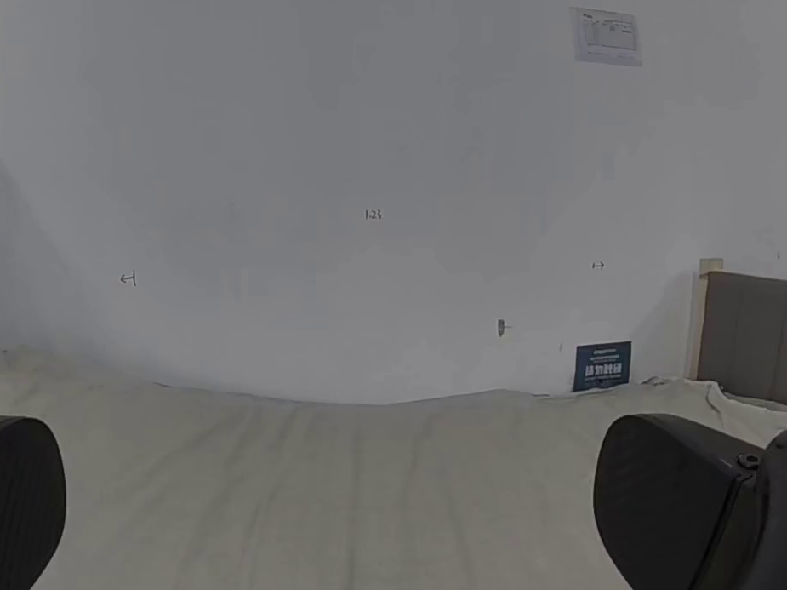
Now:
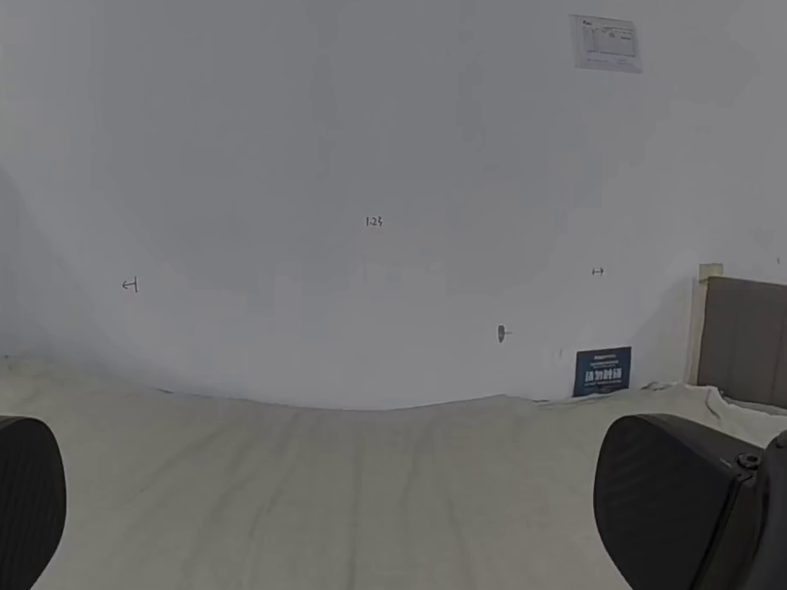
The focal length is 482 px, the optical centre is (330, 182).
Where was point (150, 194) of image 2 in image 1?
[148, 187]
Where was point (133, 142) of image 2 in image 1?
[131, 135]
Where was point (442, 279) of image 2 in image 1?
[442, 273]
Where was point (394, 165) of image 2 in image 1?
[393, 158]
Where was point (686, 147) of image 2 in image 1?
[686, 141]
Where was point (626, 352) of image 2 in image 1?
[626, 347]
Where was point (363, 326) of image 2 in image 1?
[362, 320]
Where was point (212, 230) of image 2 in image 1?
[210, 223]
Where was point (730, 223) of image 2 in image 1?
[730, 218]
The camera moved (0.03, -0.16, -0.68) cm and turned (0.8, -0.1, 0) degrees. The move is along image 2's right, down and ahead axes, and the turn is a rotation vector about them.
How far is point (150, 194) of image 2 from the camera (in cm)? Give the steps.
Match in image 1: (148, 187)
Lens distortion: too large to triangulate
Depth by eye ≈ 122.3 cm
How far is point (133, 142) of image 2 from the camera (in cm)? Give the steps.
Match in image 1: (131, 135)
Lens distortion: too large to triangulate
Depth by eye ≈ 123.9 cm
